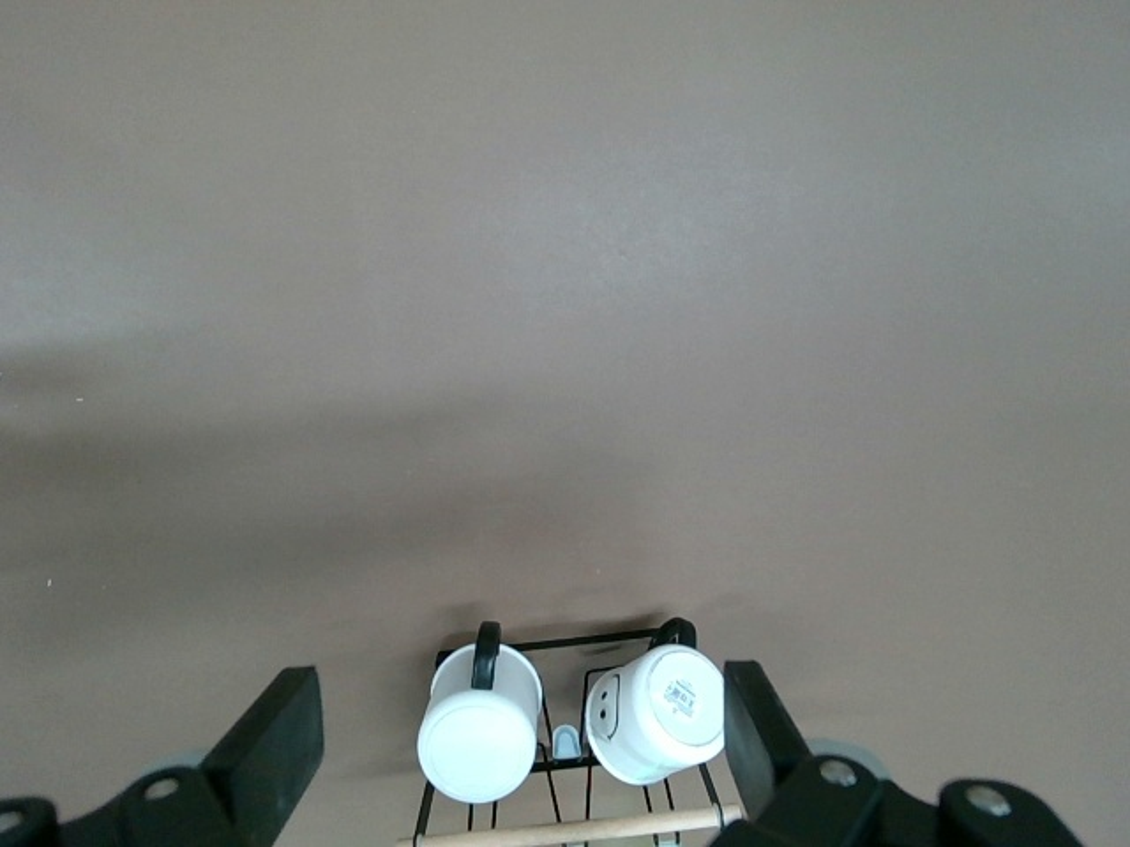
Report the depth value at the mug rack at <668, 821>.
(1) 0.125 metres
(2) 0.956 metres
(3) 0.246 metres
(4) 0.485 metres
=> (4) 0.485 metres
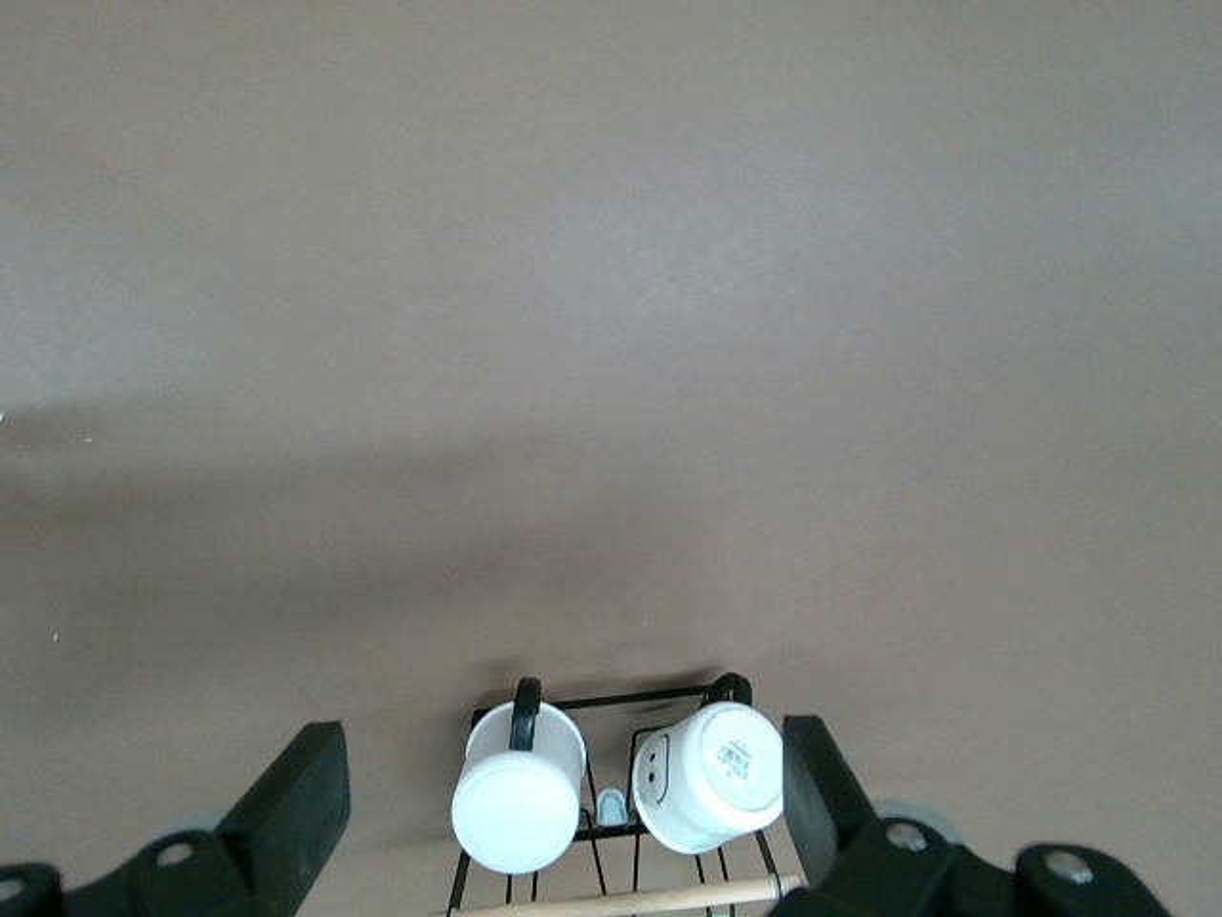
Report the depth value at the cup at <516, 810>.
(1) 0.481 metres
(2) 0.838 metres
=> (1) 0.481 metres
